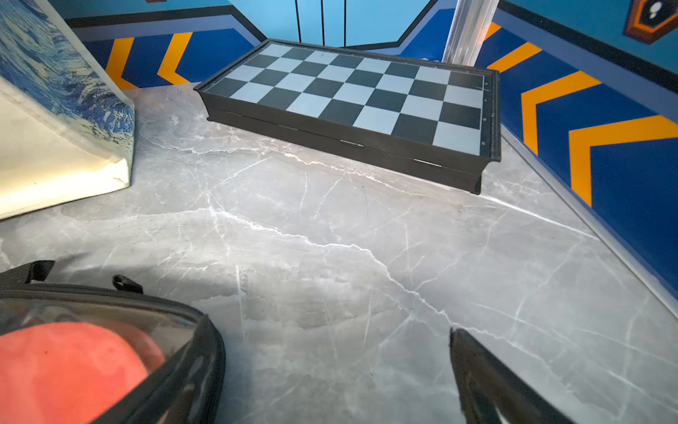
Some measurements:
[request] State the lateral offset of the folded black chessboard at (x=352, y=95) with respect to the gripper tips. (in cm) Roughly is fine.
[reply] Approximately 2 centimeters to the right.
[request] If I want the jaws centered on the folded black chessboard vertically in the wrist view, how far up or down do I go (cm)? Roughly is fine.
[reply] The folded black chessboard is 7 centimeters up.
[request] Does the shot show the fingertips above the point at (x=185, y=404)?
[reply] Yes.
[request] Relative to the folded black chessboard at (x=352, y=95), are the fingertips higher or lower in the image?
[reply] The fingertips are lower in the image.
